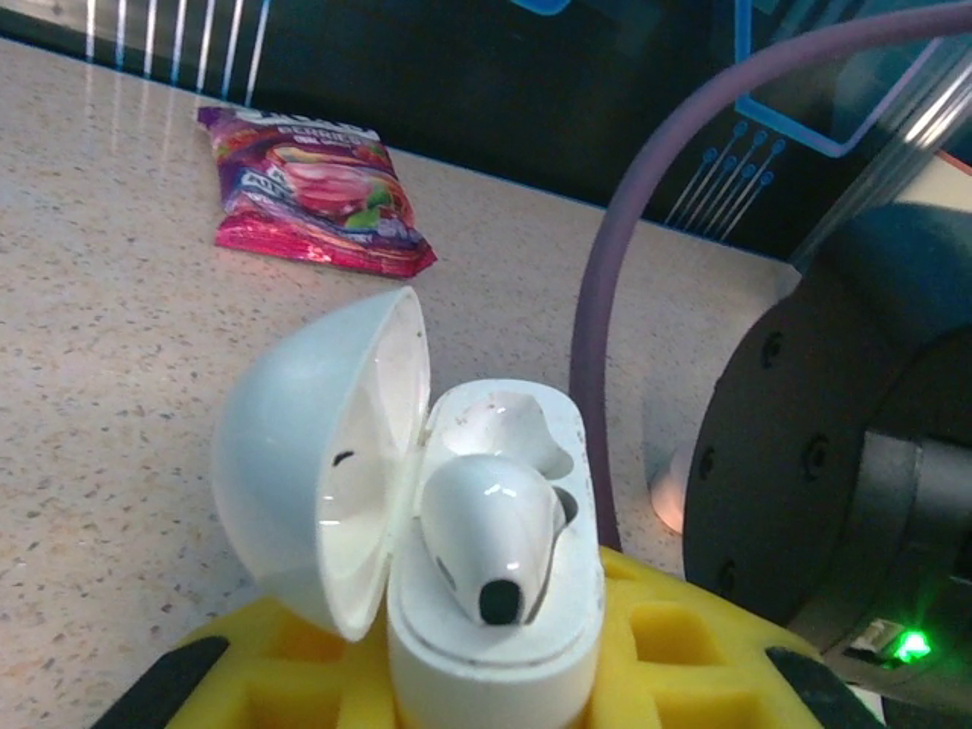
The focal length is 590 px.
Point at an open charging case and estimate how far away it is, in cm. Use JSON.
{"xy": [494, 646], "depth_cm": 4.8}
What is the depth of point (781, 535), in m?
0.084
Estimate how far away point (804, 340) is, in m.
0.091
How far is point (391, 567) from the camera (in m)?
0.060
